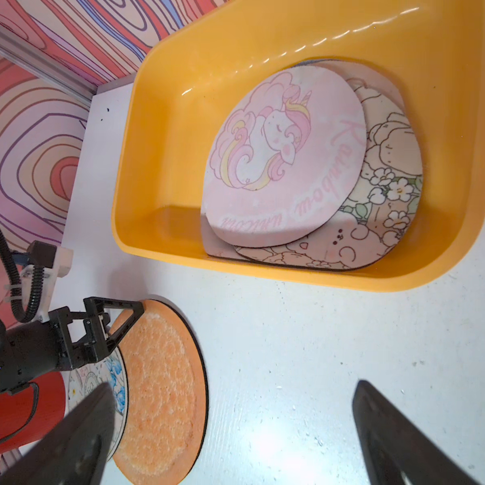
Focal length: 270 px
(1) So if I just push forward from here, do I pass within 4 centimeters of the pink coaster seen at x=287, y=152? Yes or no?
Solution: No
(2) Depth estimate for the shallow yellow-orange plastic storage box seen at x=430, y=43, please. Tell me briefly.
Solution: About 22.7 centimeters.
(3) What's the forward offset of the pink coaster seen at x=287, y=152 from the fingertips along the tool axis? Tell me briefly.
Solution: About 20.9 centimeters along the axis.
(4) Find the gripper-frame vertical offset from the pointing axis to the shallow yellow-orange plastic storage box. Answer in a sentence.
Solution: Jog 12.6 centimeters up.
(5) what sideways move puts the gripper in line with the shallow yellow-orange plastic storage box? Tell me briefly.
Solution: Just about 15.9 centimeters right.
